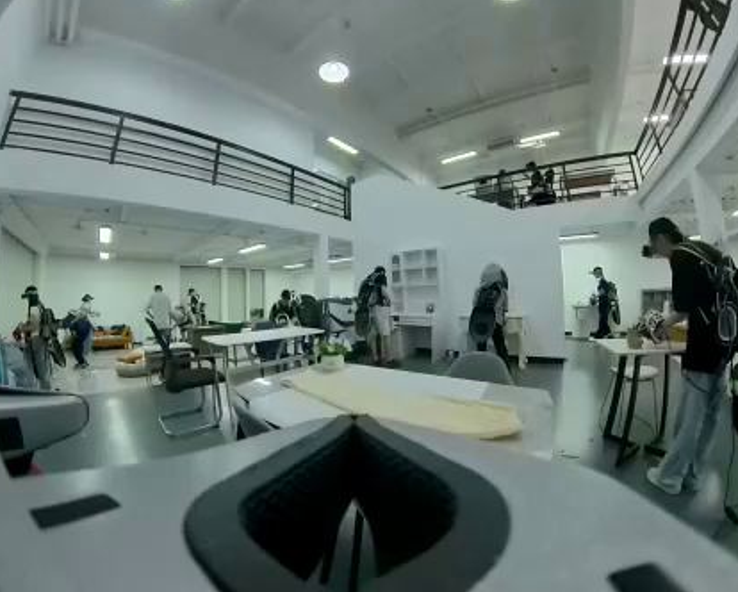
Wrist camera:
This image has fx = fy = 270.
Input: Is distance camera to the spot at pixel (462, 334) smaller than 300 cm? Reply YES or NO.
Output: NO.
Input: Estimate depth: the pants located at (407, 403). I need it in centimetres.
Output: About 91.8 cm.
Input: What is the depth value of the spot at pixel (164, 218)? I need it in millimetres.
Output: About 3732 mm.
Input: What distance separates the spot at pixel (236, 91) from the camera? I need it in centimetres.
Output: About 402.0 cm.
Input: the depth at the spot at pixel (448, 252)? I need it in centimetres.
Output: About 461.5 cm.
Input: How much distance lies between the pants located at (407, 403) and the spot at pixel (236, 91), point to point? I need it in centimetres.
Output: About 592.6 cm.
